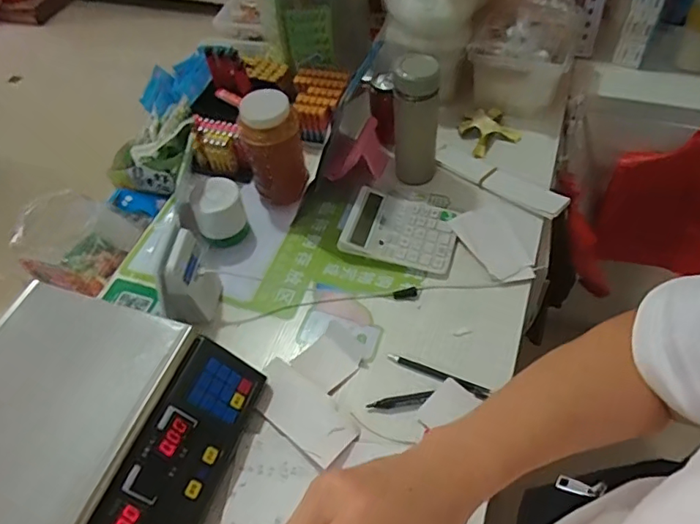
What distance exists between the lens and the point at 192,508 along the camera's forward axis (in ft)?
1.848

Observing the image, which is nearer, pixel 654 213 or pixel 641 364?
pixel 641 364

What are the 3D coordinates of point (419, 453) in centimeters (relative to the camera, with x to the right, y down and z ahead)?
(3.9, 10.6, 29.4)

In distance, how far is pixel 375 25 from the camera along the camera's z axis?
1.029 metres

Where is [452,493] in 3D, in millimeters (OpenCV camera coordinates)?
(53, 120, 275)

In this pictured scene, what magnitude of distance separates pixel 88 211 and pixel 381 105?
491mm

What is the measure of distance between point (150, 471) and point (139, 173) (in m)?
0.553

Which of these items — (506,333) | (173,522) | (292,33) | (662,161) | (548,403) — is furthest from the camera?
(662,161)

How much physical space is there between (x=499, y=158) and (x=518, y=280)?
0.241 metres

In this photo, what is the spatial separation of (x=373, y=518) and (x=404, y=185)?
67.0cm

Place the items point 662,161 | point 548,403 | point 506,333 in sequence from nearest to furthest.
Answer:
1. point 548,403
2. point 506,333
3. point 662,161

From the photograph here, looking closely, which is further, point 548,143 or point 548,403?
point 548,143

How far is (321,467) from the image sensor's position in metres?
0.605

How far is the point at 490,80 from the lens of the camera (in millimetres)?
892

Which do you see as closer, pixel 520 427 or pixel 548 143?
pixel 520 427

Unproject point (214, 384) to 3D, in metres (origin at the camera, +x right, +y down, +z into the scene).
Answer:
(-0.156, 0.141, 0.613)

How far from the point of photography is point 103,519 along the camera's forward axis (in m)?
0.518

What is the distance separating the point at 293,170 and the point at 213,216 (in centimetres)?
13.6

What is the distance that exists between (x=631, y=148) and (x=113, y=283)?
948 mm

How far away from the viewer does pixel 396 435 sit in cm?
62.9

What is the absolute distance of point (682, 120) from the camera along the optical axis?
0.958 meters

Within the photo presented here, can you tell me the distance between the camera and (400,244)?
0.782 m

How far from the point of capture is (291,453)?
2.049ft
